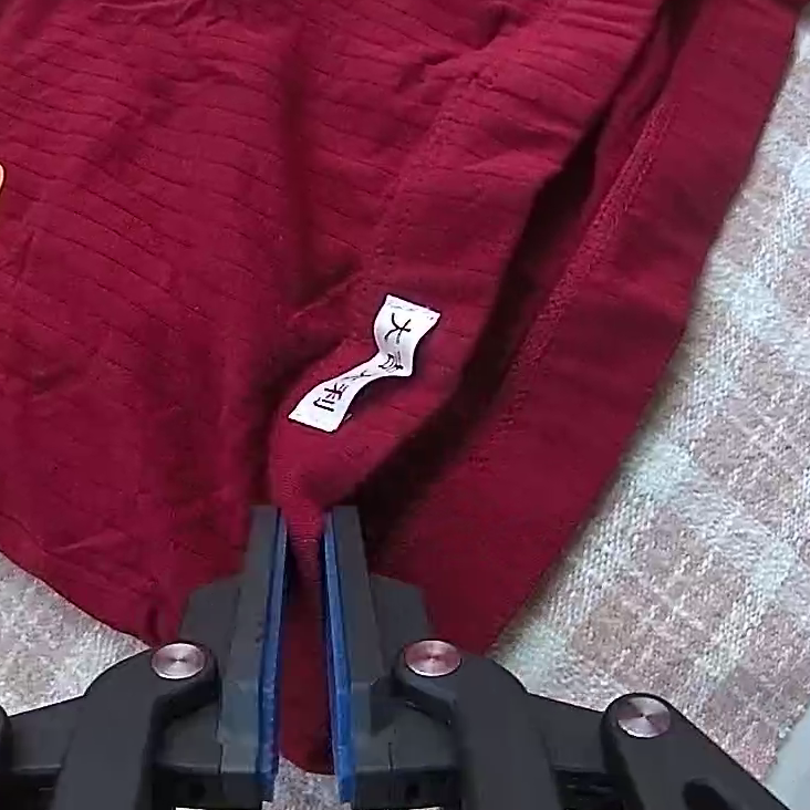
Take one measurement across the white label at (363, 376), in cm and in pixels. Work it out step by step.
True span ≈ 3.3 cm
Opposite edges: (319, 430), (422, 306)
Span in pixels = sqrt((422 - 319)^2 + (430 - 306)^2) = 161 px
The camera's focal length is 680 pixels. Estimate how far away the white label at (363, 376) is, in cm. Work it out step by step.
Depth = focal length * true span / span in pixels = 680 * 3.3 / 161 = 13.9 cm
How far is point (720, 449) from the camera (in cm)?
13.4
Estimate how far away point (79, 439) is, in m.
0.143
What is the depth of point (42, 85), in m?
0.172
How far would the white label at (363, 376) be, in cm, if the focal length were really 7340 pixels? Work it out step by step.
Depth = focal length * true span / span in pixels = 7340 * 3.3 / 161 = 150.4 cm
